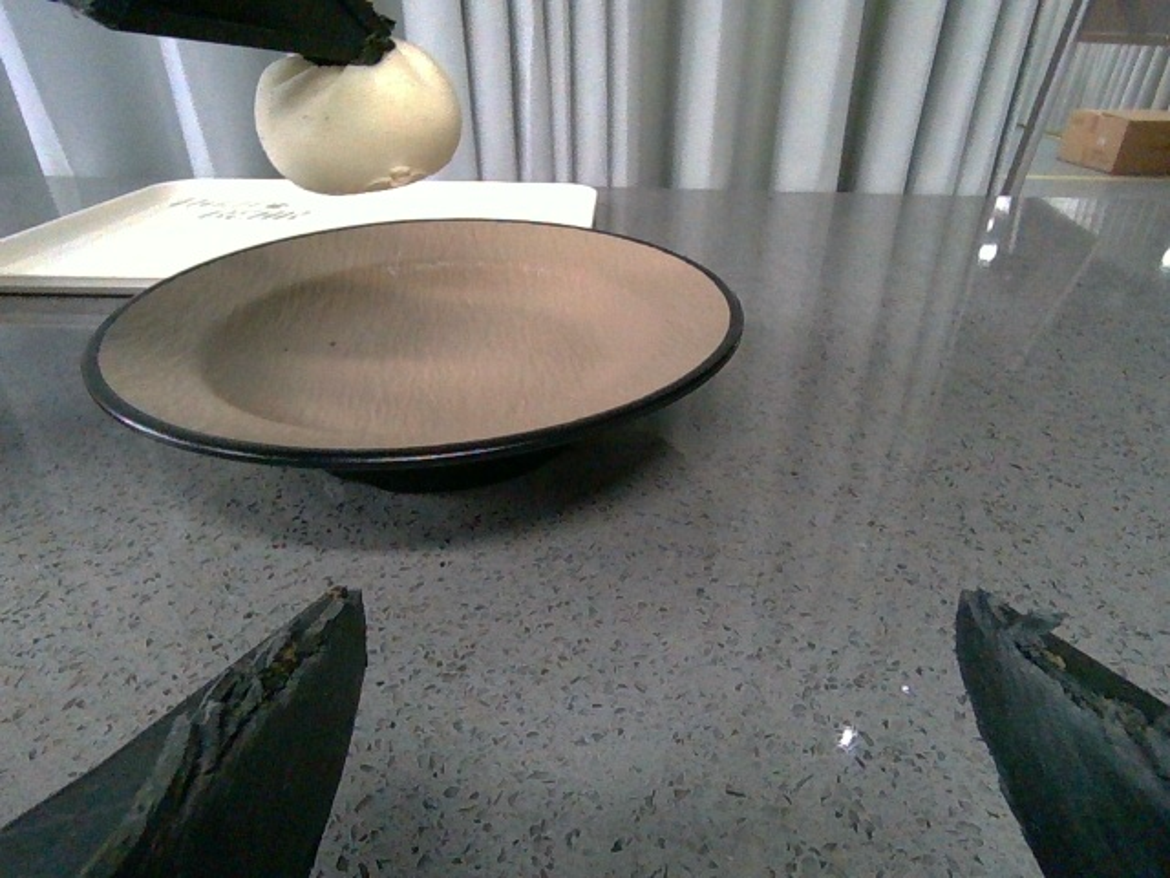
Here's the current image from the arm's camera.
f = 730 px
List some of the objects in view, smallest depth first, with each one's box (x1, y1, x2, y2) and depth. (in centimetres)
1. brown plate with black rim: [84, 220, 742, 477], 30.9 cm
2. white tray: [0, 179, 596, 294], 50.7 cm

